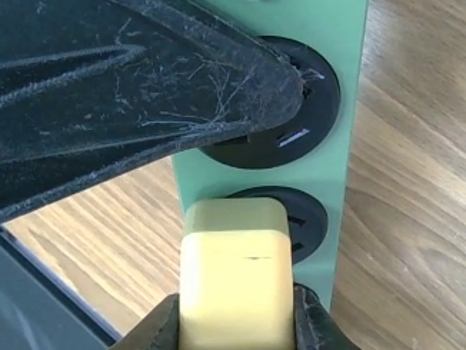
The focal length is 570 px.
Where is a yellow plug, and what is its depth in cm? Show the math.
Position in the image: (235, 266)
Edge pixels: (180, 310), (292, 310)
Size in the image = 292 - 180 = 112 px
Actual size ≈ 2.5 cm
Distance = focal length × actual size / size in the image = 570 × 2.5 / 112 = 12.7 cm
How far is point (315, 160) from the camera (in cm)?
14.0
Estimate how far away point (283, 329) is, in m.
0.127
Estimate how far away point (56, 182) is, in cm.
11.6
